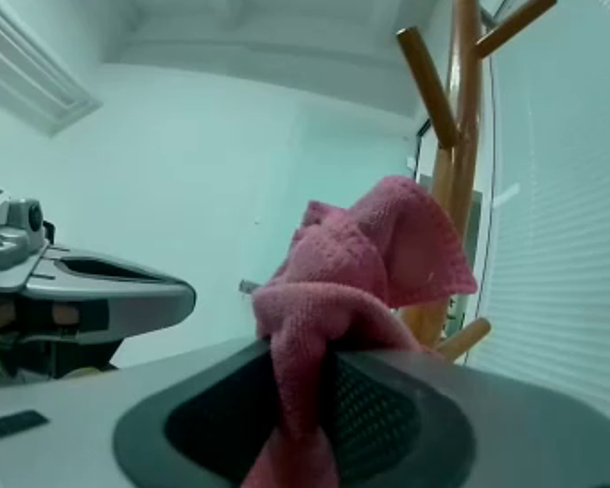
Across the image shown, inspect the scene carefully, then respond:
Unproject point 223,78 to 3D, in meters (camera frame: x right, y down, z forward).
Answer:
(-0.647, -1.294, 1.823)

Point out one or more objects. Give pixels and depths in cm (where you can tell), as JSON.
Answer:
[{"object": "cloth", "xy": [361, 270], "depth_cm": 10.2}, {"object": "pole", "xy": [460, 110]}]

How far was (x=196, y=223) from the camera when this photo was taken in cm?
157.2

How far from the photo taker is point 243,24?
1.77m

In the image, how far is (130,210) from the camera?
159.1 centimetres

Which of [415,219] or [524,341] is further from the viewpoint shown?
[524,341]

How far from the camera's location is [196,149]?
65.86 inches

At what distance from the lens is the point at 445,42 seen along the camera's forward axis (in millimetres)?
1132

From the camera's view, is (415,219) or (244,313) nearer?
(415,219)

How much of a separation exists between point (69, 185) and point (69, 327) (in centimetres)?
227.1

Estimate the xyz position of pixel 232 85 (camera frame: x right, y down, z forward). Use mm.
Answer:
(-560, -1206, 1802)

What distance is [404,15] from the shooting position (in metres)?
1.40

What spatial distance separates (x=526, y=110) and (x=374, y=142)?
1.17 meters

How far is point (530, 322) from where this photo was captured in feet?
1.62

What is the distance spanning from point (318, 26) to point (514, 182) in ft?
6.32

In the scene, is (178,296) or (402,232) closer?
(402,232)

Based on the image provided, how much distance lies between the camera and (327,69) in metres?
1.85

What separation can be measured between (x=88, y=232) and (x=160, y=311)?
194.9 centimetres
